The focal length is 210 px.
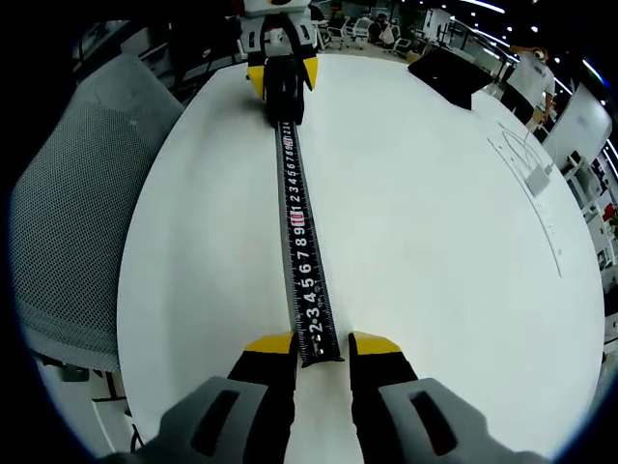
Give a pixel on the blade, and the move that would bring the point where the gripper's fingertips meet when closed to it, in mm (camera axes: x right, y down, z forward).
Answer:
(299,222), offset (-17, -73, 28)

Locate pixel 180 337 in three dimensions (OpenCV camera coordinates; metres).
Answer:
(-0.107, 0.078, 0.119)

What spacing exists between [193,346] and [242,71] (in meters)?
0.567

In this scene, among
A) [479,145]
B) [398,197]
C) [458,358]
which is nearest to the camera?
[458,358]

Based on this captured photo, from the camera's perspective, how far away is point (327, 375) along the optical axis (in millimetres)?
115

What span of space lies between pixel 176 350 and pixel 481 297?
0.871 feet

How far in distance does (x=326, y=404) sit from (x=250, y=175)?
207 mm

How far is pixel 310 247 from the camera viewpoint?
0.145m

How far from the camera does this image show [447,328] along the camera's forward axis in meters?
0.129

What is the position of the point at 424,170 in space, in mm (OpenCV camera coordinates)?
(122, -76, 202)

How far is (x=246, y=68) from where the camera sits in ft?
1.236

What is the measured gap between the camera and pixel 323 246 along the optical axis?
157 millimetres

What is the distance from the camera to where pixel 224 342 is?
12.2 centimetres

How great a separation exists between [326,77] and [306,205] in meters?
0.336

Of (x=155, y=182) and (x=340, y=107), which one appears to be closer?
(x=155, y=182)

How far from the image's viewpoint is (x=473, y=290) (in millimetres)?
142

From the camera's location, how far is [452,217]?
17.5cm

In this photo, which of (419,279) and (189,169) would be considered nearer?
(419,279)
